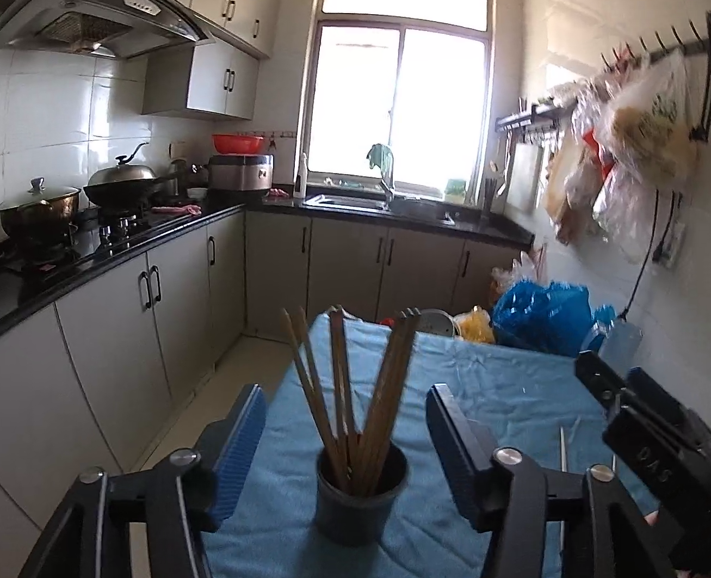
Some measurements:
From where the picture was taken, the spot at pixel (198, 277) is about 128.2 cm away.
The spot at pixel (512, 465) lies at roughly 7.3 cm from the camera.
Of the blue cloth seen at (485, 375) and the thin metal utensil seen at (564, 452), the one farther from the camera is the blue cloth.
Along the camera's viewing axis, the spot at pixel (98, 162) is 109.8 cm out.
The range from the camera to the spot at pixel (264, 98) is 189.3 cm.
